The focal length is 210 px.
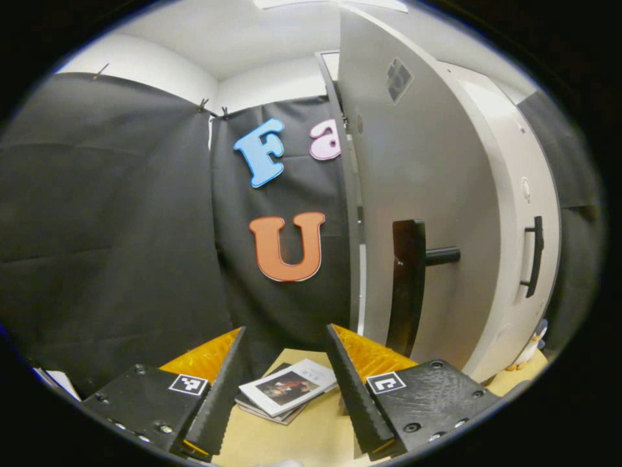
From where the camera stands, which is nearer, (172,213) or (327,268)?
(172,213)

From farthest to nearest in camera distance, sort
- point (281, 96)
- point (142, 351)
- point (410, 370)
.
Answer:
point (281, 96) > point (142, 351) > point (410, 370)

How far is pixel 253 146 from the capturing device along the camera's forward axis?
0.867 meters

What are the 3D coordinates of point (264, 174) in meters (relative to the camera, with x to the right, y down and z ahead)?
(-0.202, -0.302, 0.874)

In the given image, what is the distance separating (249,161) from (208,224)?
376mm

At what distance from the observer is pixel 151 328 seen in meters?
0.496

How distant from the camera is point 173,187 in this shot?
2.167 feet

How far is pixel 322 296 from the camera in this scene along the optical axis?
846mm

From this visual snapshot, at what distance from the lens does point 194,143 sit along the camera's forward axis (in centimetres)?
74.4

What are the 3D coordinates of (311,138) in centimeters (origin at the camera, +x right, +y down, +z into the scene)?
(1.4, -47.7, 83.1)

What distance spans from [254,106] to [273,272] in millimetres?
967

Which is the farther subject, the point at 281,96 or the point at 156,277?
the point at 281,96

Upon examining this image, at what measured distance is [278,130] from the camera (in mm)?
838

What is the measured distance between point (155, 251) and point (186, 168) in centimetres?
40.9

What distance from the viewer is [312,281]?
853 mm

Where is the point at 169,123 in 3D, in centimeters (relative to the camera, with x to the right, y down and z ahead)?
(-57.4, -53.4, 59.8)

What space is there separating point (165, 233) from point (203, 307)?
39.5 centimetres

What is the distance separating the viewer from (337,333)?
0.422 ft

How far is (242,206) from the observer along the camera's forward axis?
90.0cm

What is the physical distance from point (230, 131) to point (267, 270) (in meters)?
0.814

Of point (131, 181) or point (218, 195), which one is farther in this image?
point (218, 195)

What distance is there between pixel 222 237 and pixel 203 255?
0.480ft

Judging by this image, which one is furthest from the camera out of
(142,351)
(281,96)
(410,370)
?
(281,96)
